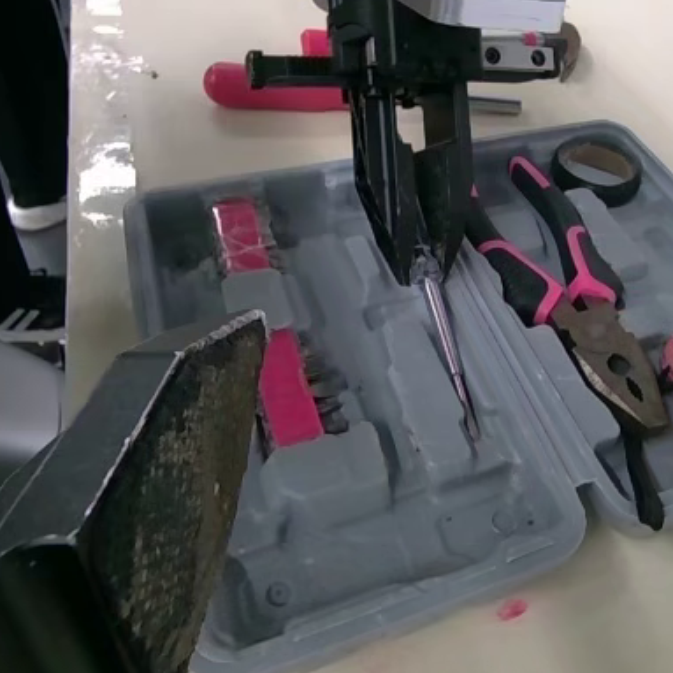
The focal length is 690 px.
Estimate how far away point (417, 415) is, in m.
0.23
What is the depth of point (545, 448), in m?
0.23
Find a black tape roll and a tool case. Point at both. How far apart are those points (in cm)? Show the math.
Black tape roll: pixel (610, 159), depth ≈ 34.6 cm
Tool case: pixel (376, 526), depth ≈ 20.5 cm
Difference across the image ≈ 17.3 cm
Depth difference = 34.6 - 20.5 = 14.1 cm
Straight-line distance = √(difference across the image² + depth difference²) = √(17.3² + 14.1²) = 22.3 cm
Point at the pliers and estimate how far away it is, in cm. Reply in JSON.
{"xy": [610, 359], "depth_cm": 25.4}
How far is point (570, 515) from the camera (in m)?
0.21
